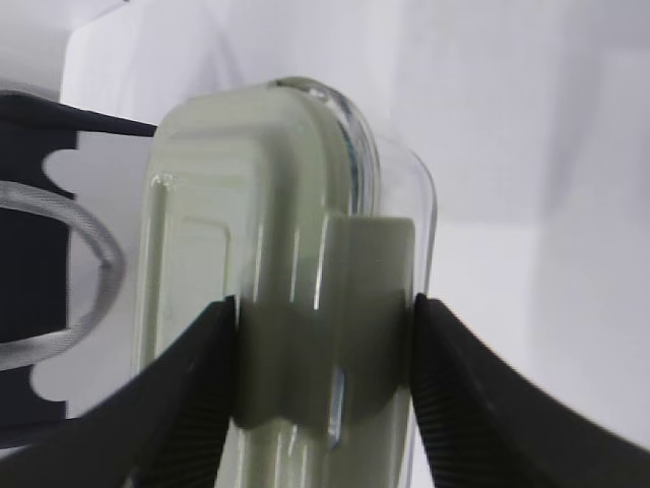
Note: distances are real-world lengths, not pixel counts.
1. Compute the norm of the vector from the spot at pixel (18,283) to the spot at pixel (525,460).
38.5 cm
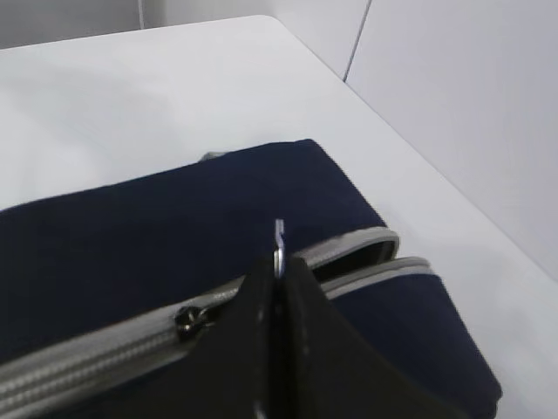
2. Compute the norm of the vector from the spot at pixel (207,18) to the spot at pixel (435,72).
56.2 cm
